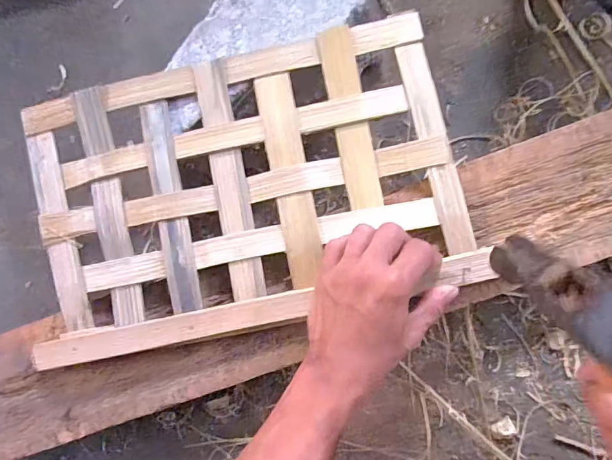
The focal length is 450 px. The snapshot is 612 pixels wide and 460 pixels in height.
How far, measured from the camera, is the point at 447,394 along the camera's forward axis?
15.56 inches

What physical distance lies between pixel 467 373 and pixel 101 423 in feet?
1.07

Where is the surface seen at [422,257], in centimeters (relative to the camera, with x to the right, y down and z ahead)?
(8.3, 2.0, 31.8)

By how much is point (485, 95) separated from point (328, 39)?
0.536ft

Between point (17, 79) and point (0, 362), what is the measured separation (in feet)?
0.96

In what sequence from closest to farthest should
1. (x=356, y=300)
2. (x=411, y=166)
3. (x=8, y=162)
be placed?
(x=356, y=300) → (x=411, y=166) → (x=8, y=162)

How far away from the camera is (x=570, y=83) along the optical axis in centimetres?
41.4

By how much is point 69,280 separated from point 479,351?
364 millimetres

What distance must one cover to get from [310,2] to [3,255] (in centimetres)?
39.4

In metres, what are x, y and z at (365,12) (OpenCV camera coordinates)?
(0.052, -0.186, 0.393)

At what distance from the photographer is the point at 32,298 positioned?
0.46m

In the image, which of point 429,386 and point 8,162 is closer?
point 429,386

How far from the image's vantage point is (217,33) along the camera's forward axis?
1.313ft

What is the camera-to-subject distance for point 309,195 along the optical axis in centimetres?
37.1

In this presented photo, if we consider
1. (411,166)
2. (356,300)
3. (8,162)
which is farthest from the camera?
(8,162)

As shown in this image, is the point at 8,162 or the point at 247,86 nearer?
the point at 247,86

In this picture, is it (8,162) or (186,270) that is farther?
(8,162)

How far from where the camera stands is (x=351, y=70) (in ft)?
1.25

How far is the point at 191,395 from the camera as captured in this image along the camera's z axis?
0.38m

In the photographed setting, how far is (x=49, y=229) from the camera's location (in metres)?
0.39

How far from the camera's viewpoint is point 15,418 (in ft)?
1.31

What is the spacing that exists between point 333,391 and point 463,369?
0.530 feet

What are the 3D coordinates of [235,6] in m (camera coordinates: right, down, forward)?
(-0.061, -0.194, 0.401)
